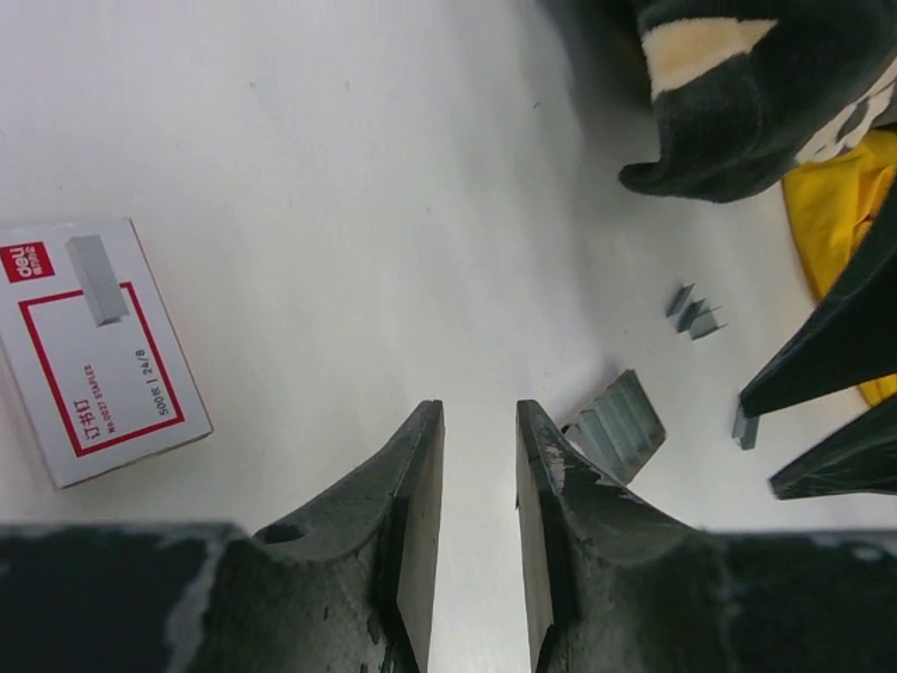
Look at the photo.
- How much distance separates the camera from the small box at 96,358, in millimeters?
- Somewhere near 159 millimeters.
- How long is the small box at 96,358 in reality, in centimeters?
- 6.8 centimeters, roughly.
